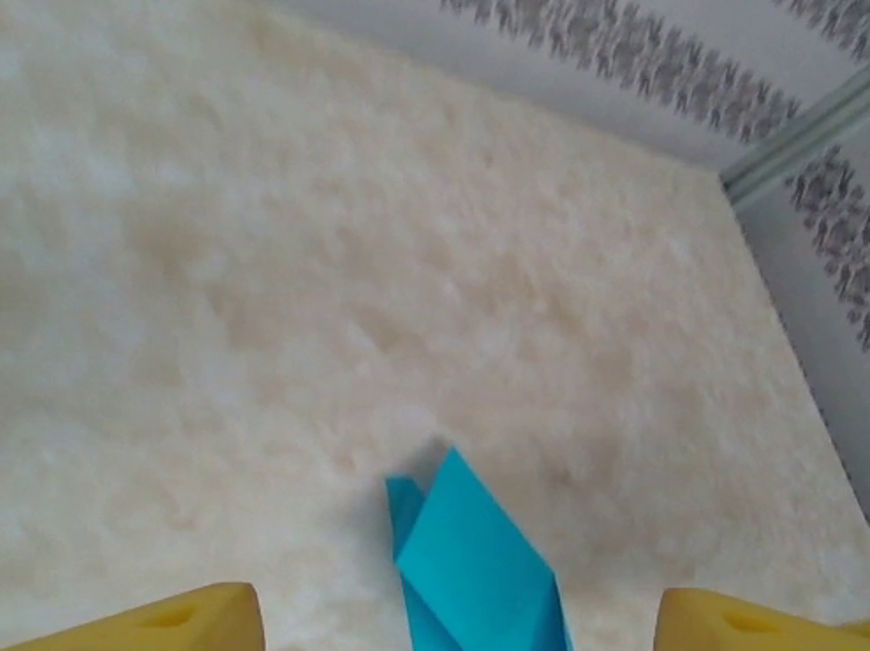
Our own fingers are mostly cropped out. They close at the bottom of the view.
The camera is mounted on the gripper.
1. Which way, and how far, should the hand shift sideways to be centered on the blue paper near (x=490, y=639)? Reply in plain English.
The TCP must translate sideways to align with the blue paper near (x=490, y=639), by 0.6 in to the right.
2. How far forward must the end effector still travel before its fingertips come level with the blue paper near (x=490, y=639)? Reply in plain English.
The approach depth from the fingertips to the blue paper near (x=490, y=639) is about 6.7 in.
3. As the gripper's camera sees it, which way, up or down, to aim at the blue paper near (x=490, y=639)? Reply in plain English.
The gripper, to aim squarely at the blue paper near (x=490, y=639), must move in the image down.
